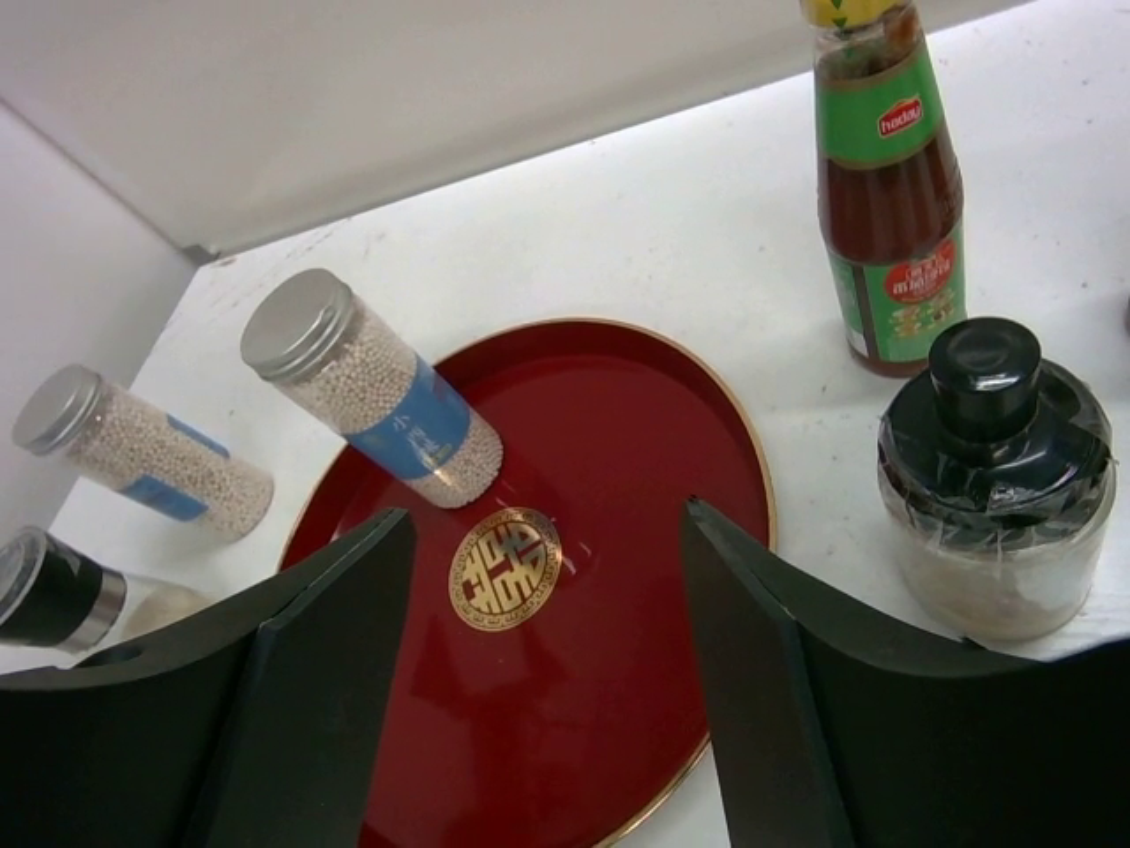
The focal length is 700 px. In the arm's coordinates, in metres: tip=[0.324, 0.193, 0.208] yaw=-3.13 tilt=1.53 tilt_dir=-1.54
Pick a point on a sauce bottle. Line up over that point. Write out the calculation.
Sauce bottle: pixel (892, 198)
Going straight down, the gripper lands at: (767, 723)
Offset right in the image ≈ 0.102 m
Offset up in the image ≈ 0.140 m
Image right, in the arm's axes = (cos(yaw), sin(yaw)) = (cos(-3.13), sin(-3.13)) = (-1.000, -0.012)
Image up, in the arm's axes = (-sin(yaw), cos(yaw)) = (0.012, -1.000)
Move = offset right · image right + offset up · image up = 0.102 · (-1.000, -0.012) + 0.140 · (0.012, -1.000) = (-0.100, -0.141) m
Target = tip + move = (0.324, 0.193) + (-0.100, -0.141) = (0.224, 0.052) m
Distance to move = √((-0.100)² + (-0.141)²) = 0.173 m
Lined up before the move (within 0.02 m)? 0.173 ≥ 0.02, so no
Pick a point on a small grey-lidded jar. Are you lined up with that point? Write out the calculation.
Small grey-lidded jar: pixel (83, 419)
Going straight down, the gripper lands at: (767, 723)
Offset right in the image ≈ -0.332 m
Offset up in the image ≈ 0.179 m
Image right, in the arm's axes = (cos(yaw), sin(yaw)) = (cos(-3.13), sin(-3.13)) = (-1.000, -0.012)
Image up, in the arm's axes = (-sin(yaw), cos(yaw)) = (0.012, -1.000)
Move = offset right · image right + offset up · image up = -0.332 · (-1.000, -0.012) + 0.179 · (0.012, -1.000) = (0.334, -0.175) m
Target = tip + move = (0.324, 0.193) + (0.334, -0.175) = (0.658, 0.018) m
Distance to move = √(0.334² + (-0.175)²) = 0.377 m
Lined up (within 0.02 m)? 0.377 ≥ 0.02, so no
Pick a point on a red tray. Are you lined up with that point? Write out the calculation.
Red tray: pixel (542, 725)
Going straight down, the gripper lands at: (767, 723)
Offset right in the image ≈ -0.102 m
Offset up in the image ≈ 0.013 m
Image right, in the arm's axes = (cos(yaw), sin(yaw)) = (cos(-3.13), sin(-3.13)) = (-1.000, -0.012)
Image up, in the arm's axes = (-sin(yaw), cos(yaw)) = (0.012, -1.000)
Move = offset right · image right + offset up · image up = -0.102 · (-1.000, -0.012) + 0.013 · (0.012, -1.000) = (0.102, -0.012) m
Target = tip + move = (0.324, 0.193) + (0.102, -0.012) = (0.426, 0.181) m
Distance to move = √(0.102² + (-0.012)²) = 0.103 m
Lined up (within 0.02 m)? 0.103 ≥ 0.02, so no
